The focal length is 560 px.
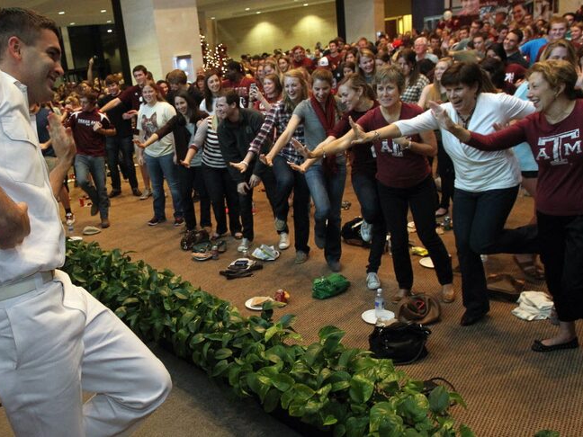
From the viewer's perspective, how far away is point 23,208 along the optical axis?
158 centimetres

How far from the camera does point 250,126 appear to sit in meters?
5.51

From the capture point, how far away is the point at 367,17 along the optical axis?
1749cm

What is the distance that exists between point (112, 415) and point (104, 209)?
19.1ft

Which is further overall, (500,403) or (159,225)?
(159,225)

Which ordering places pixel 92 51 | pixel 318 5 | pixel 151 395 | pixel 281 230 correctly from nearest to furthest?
pixel 151 395 → pixel 281 230 → pixel 92 51 → pixel 318 5

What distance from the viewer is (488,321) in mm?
3930

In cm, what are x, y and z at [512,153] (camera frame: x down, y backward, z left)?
(-42, -365, -141)

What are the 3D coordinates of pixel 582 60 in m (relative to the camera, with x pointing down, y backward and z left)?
(-1.35, -4.89, -2.48)

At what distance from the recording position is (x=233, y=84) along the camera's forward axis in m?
8.69

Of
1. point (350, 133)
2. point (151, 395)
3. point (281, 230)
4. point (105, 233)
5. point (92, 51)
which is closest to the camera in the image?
point (151, 395)

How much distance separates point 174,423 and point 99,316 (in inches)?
53.0

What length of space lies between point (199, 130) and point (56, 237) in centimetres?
438

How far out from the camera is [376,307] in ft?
13.6

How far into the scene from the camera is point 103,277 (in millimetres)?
4451

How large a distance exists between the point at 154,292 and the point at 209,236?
267cm

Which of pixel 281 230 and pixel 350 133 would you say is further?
pixel 281 230

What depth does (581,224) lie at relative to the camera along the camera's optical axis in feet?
10.2

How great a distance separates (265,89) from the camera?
5.77 meters

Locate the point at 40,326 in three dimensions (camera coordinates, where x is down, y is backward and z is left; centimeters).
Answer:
(33, -169, 78)

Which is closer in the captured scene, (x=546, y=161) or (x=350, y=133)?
(x=546, y=161)

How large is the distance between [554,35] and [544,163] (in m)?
4.70

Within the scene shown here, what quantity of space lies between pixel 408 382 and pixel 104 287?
2524mm
